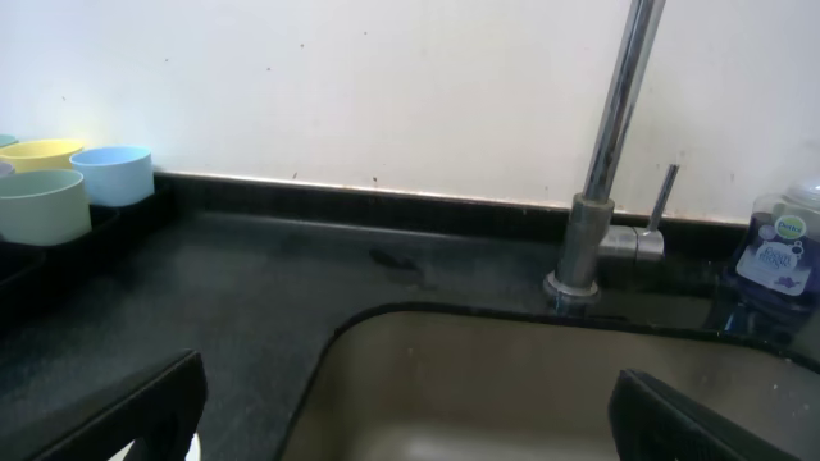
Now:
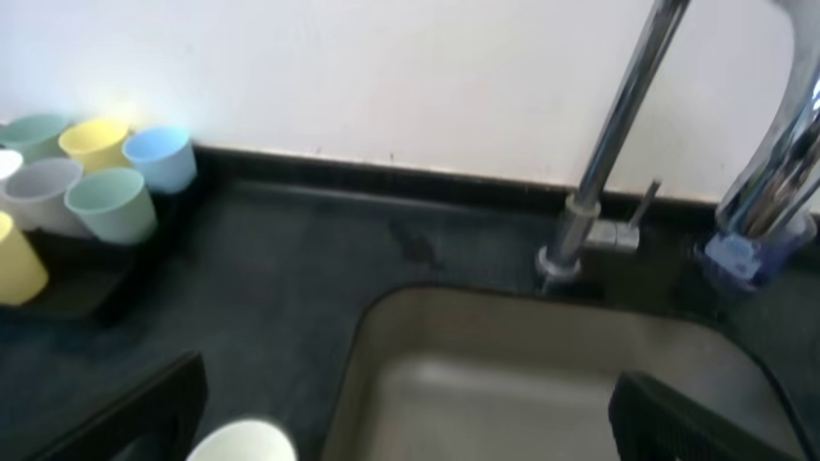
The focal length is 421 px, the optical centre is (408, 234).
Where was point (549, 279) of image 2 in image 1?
[563, 299]
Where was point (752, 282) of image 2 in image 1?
[803, 300]
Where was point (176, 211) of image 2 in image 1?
[116, 220]
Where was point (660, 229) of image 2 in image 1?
[679, 256]
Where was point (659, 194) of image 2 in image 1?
[670, 212]
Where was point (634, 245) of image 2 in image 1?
[659, 251]
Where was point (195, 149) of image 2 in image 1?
[156, 174]
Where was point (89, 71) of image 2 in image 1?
[55, 87]
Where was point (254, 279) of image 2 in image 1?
[199, 299]
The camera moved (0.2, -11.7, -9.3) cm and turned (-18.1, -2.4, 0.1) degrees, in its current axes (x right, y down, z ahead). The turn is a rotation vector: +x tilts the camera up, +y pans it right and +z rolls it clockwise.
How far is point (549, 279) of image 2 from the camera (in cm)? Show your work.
Match in image 1: (563, 299)
Lens distortion: small
Corrected for the turn = (563, 299) rotated by (18.1, 2.4, -0.1) degrees = (584, 165)
Parallax in y = 165 - 279 = -114 px
Pixels from centre = 165 - 234 = -69 px
Depth = (focal length × move down - pixels from centre × move ahead) / parallax = (421 × (-11.7) - (-69) × (-9.3)) / (-114) = (-4925.7 - 641.7) / (-114) = -5567.4 / (-114) = 48.8 cm
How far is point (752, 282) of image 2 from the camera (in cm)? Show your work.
Match in image 1: (803, 300)
Lens distortion: small
Corrected for the turn = (803, 300) rotated by (18.1, 2.4, -0.1) degrees = (838, 165)
Parallax in y = 165 - 282 = -117 px
Pixels from centre = 165 - 234 = -69 px
Depth = (focal length × move down - pixels from centre × move ahead) / parallax = (421 × (-11.7) - (-69) × (-9.3)) / (-117) = (-4925.7 - 641.7) / (-117) = -5567.4 / (-117) = 47.6 cm
